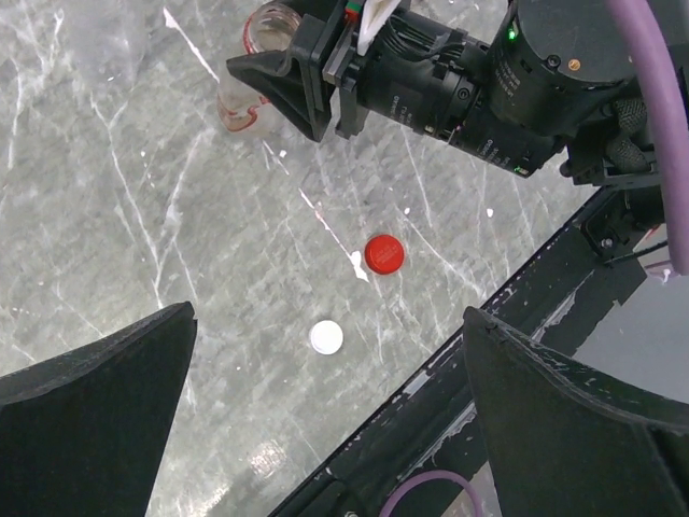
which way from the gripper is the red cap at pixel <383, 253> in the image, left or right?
Right.
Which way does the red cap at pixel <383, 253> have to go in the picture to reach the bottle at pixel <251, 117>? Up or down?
Up.
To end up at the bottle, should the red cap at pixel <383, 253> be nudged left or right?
Left.
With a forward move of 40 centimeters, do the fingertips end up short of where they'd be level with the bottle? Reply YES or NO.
NO.
